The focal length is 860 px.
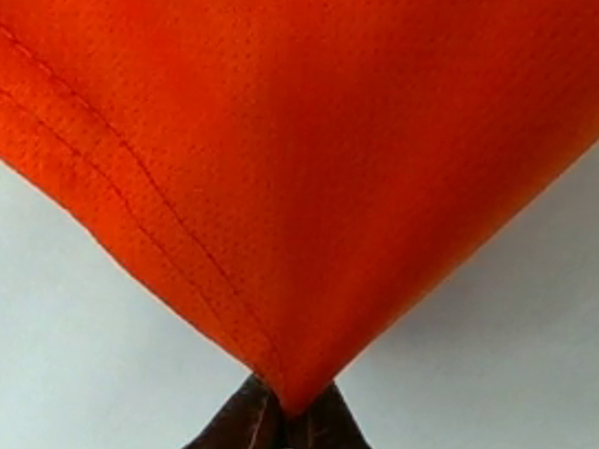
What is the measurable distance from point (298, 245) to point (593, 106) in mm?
48

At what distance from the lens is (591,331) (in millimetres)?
136

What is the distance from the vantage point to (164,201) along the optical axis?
140 millimetres

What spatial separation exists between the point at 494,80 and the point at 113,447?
12.6cm

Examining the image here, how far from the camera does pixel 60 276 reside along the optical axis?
0.550ft

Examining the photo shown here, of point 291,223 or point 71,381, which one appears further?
point 71,381

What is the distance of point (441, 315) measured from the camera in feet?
0.47

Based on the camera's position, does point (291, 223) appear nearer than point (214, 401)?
Yes

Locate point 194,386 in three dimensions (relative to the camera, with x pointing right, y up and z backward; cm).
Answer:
(-2.1, -3.2, -17.2)

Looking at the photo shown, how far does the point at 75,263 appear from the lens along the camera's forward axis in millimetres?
164

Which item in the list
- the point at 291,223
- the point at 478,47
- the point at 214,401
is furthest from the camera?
the point at 214,401

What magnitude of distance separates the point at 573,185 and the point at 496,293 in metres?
0.02

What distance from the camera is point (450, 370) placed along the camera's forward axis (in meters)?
0.15

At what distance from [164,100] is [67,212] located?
0.04 m

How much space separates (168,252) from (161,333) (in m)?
0.03

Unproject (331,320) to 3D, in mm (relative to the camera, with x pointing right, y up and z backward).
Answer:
(5, -14, -129)

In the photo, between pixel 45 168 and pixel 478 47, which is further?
pixel 45 168

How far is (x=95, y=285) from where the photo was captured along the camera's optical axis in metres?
0.17

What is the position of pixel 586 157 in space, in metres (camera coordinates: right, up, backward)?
(0.041, 0.010, -0.122)

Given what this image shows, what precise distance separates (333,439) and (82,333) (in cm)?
8.3

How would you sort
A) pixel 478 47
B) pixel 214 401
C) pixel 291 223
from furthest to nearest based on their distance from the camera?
pixel 214 401, pixel 291 223, pixel 478 47

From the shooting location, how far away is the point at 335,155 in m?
0.12

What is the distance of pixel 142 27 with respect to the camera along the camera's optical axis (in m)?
0.13
